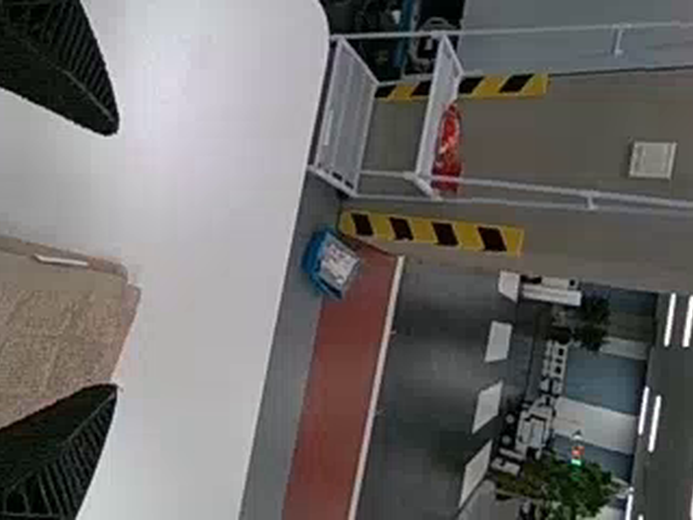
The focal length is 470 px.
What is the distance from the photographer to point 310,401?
2224 mm

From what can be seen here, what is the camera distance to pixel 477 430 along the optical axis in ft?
21.020

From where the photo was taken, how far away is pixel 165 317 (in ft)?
1.023

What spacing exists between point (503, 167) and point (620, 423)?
1289.1cm

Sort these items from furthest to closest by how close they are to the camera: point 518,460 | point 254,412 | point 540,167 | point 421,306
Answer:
point 518,460, point 421,306, point 540,167, point 254,412

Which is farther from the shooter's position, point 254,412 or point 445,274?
point 445,274

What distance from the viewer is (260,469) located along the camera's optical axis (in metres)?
1.900

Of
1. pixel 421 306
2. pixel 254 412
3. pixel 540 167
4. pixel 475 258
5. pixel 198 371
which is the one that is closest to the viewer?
pixel 198 371

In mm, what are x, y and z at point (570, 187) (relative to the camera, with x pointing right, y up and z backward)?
(810, 264, -1769)

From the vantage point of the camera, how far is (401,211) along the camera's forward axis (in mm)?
2029

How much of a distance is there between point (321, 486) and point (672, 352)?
32.657ft

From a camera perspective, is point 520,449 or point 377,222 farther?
point 520,449

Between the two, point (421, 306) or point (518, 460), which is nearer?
point (421, 306)

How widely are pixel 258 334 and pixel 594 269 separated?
1899 millimetres

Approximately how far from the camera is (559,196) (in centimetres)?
175.6

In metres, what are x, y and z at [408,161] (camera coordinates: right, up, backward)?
(0.264, 0.429, -2.069)

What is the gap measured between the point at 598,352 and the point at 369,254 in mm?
12289

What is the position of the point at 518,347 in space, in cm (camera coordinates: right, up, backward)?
(314.3, -161.7, -890.2)

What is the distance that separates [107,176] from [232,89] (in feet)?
0.404

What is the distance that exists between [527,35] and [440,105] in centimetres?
46.2

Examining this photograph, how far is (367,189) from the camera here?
82.79 inches

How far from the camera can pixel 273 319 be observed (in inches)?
16.64

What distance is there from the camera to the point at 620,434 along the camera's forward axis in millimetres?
12187
